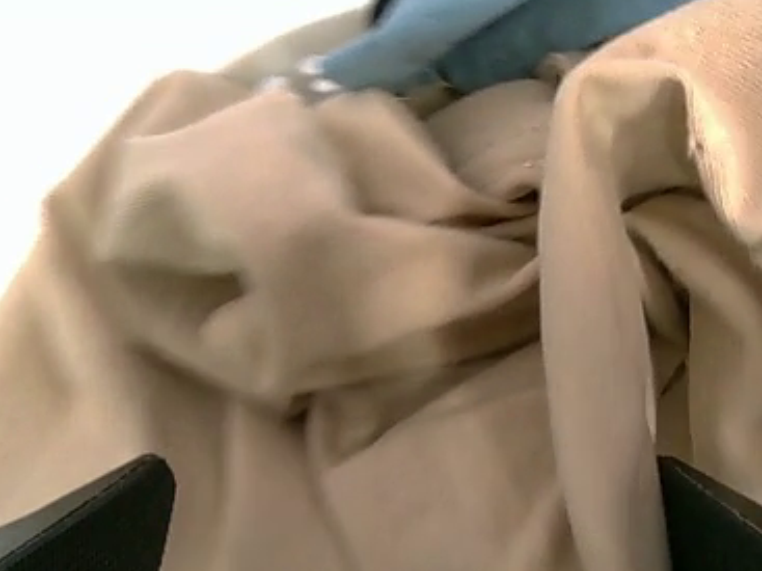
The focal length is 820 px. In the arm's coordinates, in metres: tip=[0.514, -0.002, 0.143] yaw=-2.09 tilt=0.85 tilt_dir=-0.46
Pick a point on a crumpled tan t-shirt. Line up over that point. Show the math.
Crumpled tan t-shirt: at (368, 391)
Going straight down, the gripper lands at: (413, 457)
Error right in the picture ≈ -0.010 m
Error up in the picture ≈ 0.013 m
Picture right, in the arm's axes = (cos(yaw), sin(yaw)) = (cos(-2.09), sin(-2.09)) = (-0.496, -0.868)
Picture up, in the arm's axes = (-sin(yaw), cos(yaw)) = (0.868, -0.496)
Move = error right × picture right + error up × picture up = -0.010 × (-0.496, -0.868) + 0.013 × (0.868, -0.496) = (0.016, 0.002) m
Goal = tip + move = (0.514, -0.002) + (0.016, 0.002) = (0.530, 0.000) m
Distance to move = √(0.016² + 0.002²) = 0.016 m
Lined up already (within 0.02 m)? 0.016 < 0.02, so yes
